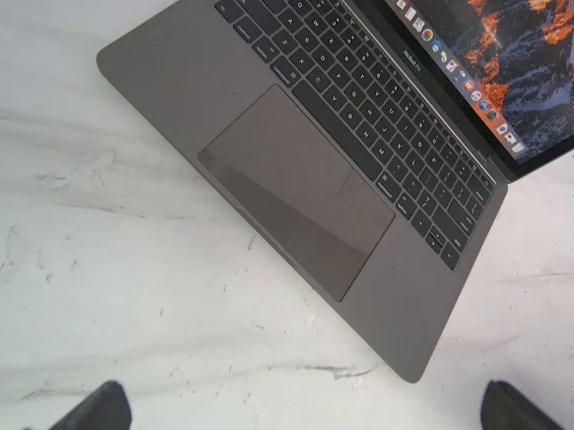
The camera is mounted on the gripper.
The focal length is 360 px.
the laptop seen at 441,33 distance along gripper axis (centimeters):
28.1
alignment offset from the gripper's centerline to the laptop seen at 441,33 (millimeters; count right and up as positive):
(115, 67)
